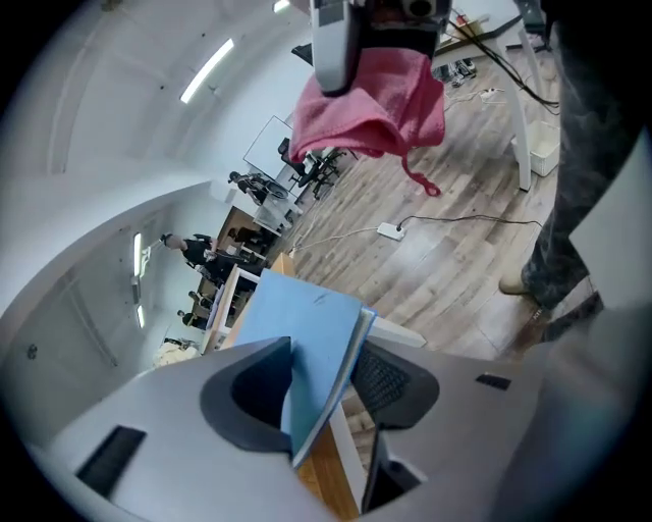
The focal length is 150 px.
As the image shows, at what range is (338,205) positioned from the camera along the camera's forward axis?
2.003 metres

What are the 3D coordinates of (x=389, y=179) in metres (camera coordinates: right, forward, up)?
(0.673, 1.383, 0.836)

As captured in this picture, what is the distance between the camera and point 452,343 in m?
0.518

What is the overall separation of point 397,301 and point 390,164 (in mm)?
1521

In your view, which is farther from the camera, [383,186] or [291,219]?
[291,219]

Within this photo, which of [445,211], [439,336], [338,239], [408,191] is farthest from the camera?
[338,239]

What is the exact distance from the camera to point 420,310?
706 millimetres

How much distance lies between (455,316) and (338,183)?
7.993ft

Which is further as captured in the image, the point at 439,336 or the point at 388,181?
the point at 388,181

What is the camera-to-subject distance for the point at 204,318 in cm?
428.3

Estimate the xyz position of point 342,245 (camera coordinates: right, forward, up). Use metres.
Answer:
(0.193, 1.510, 0.168)

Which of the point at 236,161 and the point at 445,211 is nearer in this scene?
the point at 445,211

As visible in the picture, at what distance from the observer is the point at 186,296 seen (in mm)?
4017

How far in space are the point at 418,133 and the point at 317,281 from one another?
1.519 m

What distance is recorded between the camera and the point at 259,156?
2993mm

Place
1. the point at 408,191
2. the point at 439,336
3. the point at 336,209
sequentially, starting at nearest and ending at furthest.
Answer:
the point at 439,336 → the point at 408,191 → the point at 336,209

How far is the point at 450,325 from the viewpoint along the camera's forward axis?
0.559 m

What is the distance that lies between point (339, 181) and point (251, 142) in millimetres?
2399

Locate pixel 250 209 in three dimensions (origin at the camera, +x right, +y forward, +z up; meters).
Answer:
(-1.857, 3.584, 1.339)

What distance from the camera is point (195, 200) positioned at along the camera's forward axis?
306.6 cm

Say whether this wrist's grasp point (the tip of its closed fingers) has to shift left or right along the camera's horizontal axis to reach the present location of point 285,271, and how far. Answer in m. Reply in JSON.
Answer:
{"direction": "left", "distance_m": 0.065}

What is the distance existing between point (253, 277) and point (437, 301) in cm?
160.3

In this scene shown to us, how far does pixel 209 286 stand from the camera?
399.4cm

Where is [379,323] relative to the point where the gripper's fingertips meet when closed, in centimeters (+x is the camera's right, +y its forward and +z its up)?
(14.6, 28.3, -11.6)

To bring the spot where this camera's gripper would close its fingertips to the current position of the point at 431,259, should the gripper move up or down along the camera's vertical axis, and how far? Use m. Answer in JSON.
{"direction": "up", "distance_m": 0.069}

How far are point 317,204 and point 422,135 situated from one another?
2791mm

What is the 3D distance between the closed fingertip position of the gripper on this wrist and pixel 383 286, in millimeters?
925
